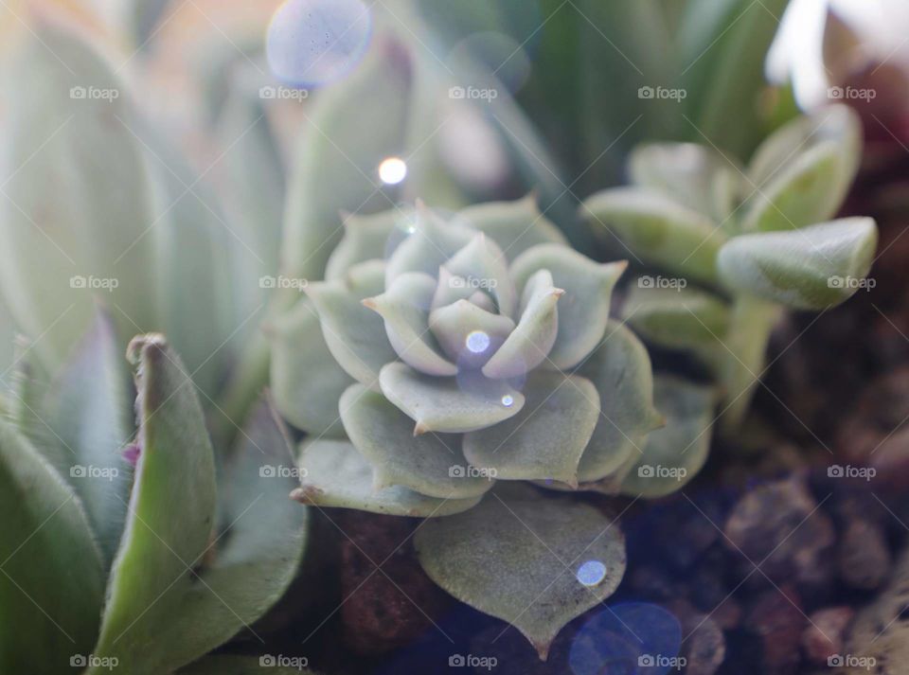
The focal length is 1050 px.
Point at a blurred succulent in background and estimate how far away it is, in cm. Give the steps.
Position in the image: (739, 242)
Edges: (631, 322), (858, 151)
Apparent span = √((858 - 631)² + (322 - 151)²) = 284 px
Physical span ≈ 4.3 cm
Distance from the camera = focal length · physical span / apparent span = 1050 · 4.3 / 284 = 15.9 cm
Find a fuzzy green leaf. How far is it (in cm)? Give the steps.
Position in the image: (160, 514)
Edges: (143, 673), (163, 338)
Apparent span = √((163 - 143)² + (673 - 338)²) = 336 px
Physical span ≈ 4.3 cm
Distance from the camera = focal length · physical span / apparent span = 1050 · 4.3 / 336 = 13.4 cm
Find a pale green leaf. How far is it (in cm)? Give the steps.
Position in the image: (525, 559)
Edges: (417, 550), (623, 569)
Apparent span = √((623 - 417)² + (569 - 550)²) = 207 px
Physical span ≈ 2.9 cm
Distance from the camera = focal length · physical span / apparent span = 1050 · 2.9 / 207 = 14.7 cm
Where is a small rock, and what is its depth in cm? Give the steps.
Position in the image: (863, 555)
Edges: (860, 519), (866, 590)
Apparent span = √((866 - 860)² + (590 - 519)²) = 71 px
Physical span ≈ 1.0 cm
Distance from the camera = focal length · physical span / apparent span = 1050 · 1.0 / 71 = 14.8 cm
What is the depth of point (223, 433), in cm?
15.8
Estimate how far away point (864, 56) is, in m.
0.17
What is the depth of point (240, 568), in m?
0.15
